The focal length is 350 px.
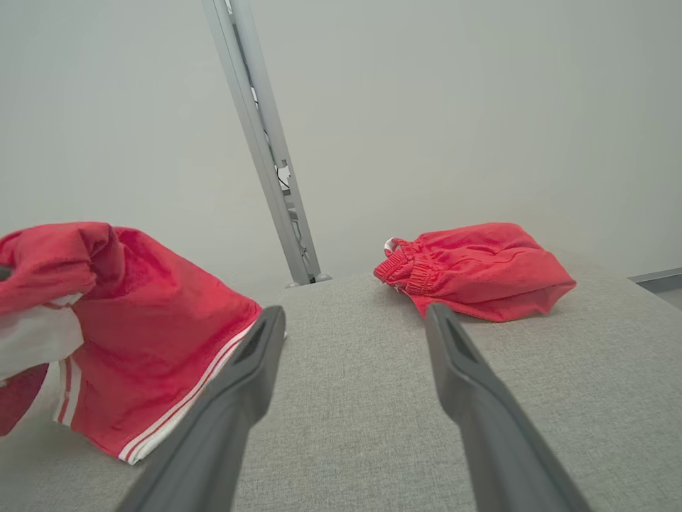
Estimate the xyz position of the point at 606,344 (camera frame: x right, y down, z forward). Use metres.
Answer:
(0.209, 0.070, 0.268)

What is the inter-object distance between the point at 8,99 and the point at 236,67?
429mm

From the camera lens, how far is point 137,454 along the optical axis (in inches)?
9.92

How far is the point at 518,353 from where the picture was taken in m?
0.273

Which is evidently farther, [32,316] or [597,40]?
[597,40]

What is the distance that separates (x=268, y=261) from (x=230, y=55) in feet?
1.322

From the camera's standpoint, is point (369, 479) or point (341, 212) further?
point (341, 212)

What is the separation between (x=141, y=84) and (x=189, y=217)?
0.257m

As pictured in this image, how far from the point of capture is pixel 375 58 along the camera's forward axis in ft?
2.076

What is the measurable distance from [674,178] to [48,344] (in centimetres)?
105.8

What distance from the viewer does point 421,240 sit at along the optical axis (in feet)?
1.397

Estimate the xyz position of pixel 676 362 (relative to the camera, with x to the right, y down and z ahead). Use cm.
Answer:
(24.3, 7.7, 24.0)

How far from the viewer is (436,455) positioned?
0.214 metres

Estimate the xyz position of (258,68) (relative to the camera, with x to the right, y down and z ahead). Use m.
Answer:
(-0.150, -0.341, 0.640)

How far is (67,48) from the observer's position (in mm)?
608

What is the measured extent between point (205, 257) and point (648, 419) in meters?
0.751

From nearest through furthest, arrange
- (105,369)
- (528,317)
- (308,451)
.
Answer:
(308,451), (105,369), (528,317)

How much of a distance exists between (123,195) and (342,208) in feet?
1.452

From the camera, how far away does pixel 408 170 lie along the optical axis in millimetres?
716

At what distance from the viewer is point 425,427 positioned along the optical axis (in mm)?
232

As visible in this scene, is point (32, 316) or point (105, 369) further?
point (105, 369)

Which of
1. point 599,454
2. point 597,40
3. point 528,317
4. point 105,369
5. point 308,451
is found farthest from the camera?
point 597,40

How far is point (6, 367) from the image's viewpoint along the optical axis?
20.3 cm
